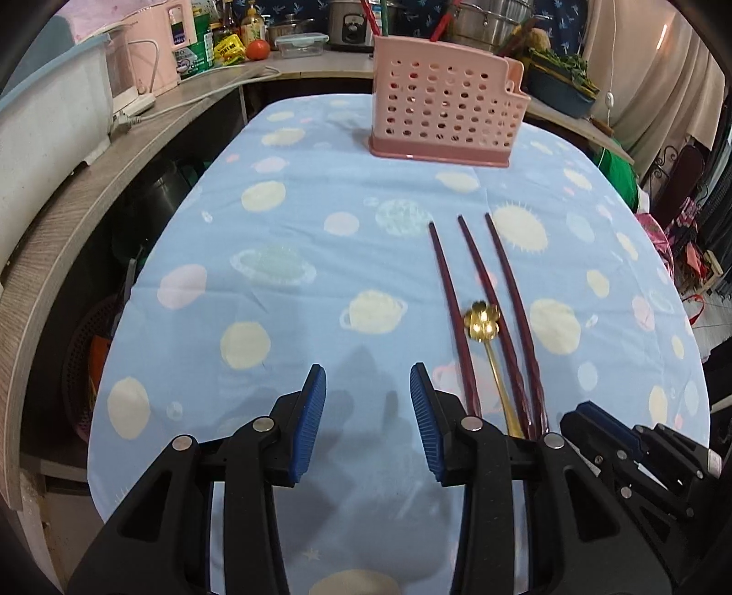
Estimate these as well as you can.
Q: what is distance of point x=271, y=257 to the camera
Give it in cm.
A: about 21.0 cm
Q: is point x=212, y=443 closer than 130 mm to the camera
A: yes
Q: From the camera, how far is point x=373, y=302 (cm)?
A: about 19.3 cm
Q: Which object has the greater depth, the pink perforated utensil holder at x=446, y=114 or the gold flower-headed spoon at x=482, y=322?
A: the pink perforated utensil holder
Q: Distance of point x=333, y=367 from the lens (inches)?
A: about 6.6 in
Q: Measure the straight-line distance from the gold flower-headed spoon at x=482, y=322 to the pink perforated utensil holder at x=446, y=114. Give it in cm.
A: about 23.1 cm
